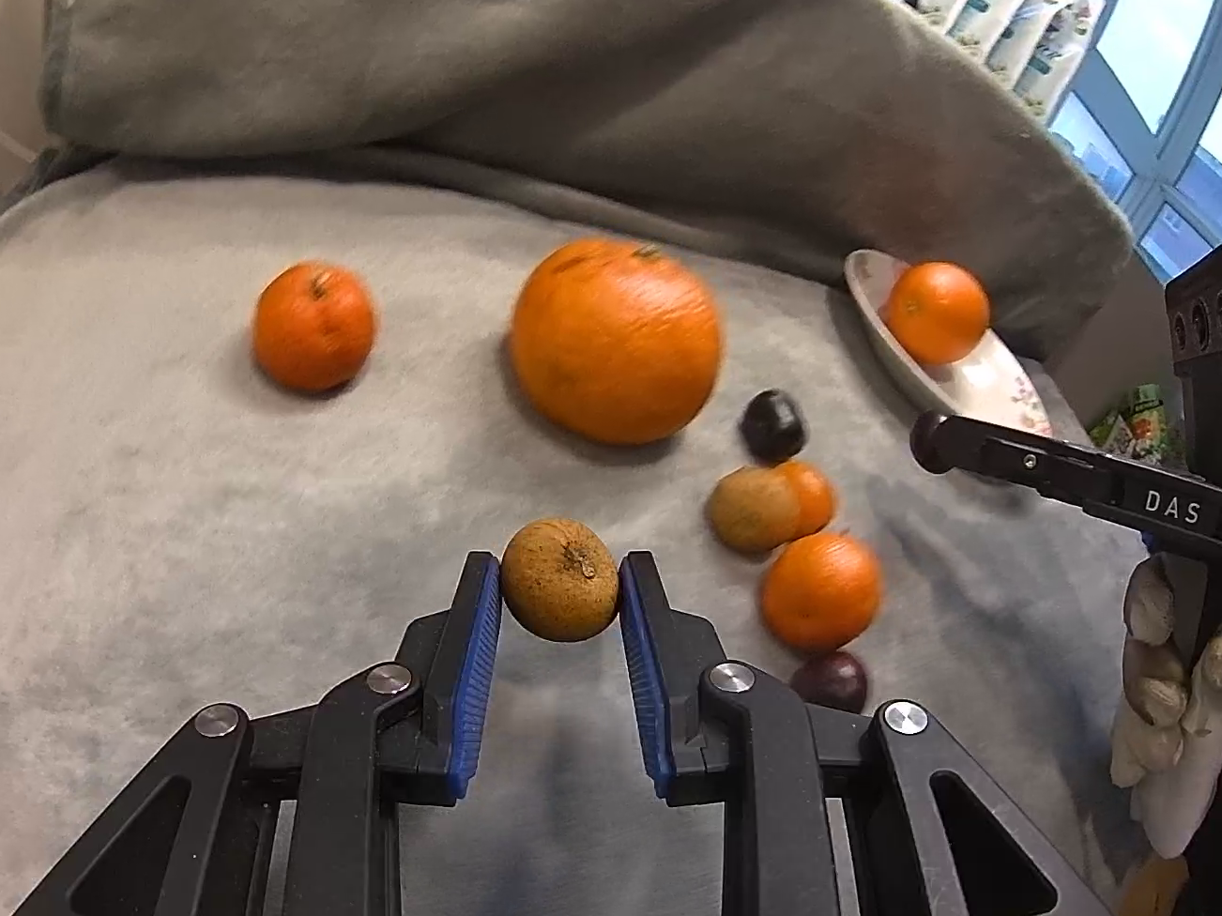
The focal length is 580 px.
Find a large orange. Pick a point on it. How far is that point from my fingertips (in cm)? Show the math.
Where the fingertips would meet: pixel (559, 571), depth ≈ 13.1 cm
Large orange: pixel (616, 333), depth ≈ 16.5 cm
Ahead = object depth − fingertip depth = 16.5 − 13.1 = 3.4 cm
Right of the fingertips ≈ 1.6 cm
Down from the fingertips ≈ -6.0 cm
Distance = √(ahead² + right² + down²) = √(3.4² + 1.6² + (-6.0)²) = 7.1 cm
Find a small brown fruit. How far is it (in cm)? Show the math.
Position in the image: (558, 574)
Opposite edges: (559, 519), (559, 641)
Size in the image = 641 − 519 = 122 px
Real size ≈ 2.5 cm
Depth = focal length × real size ÷ size in the image = 580 × 2.5 ÷ 122 = 11.9 cm
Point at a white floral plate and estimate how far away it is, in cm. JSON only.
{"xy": [985, 384], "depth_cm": 32.5}
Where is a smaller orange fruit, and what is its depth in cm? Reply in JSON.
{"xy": [313, 315], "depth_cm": 16.0}
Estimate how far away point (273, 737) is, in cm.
6.8
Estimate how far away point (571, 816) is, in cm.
11.1
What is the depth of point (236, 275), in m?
0.19
